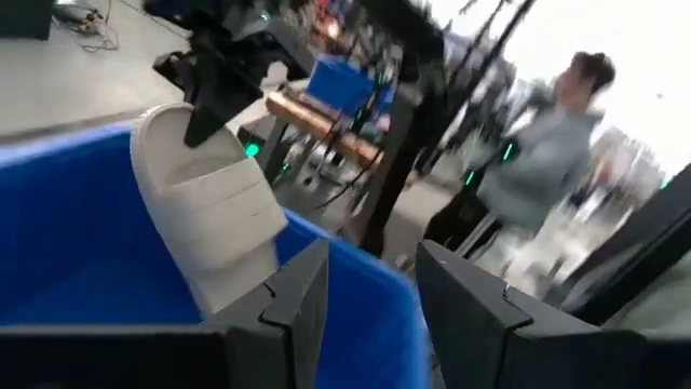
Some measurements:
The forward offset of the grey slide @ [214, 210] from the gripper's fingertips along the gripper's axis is 6.2 inches.
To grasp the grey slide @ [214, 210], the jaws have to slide left.
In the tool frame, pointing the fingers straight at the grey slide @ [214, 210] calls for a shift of 4.6 inches left and 1.9 inches down.
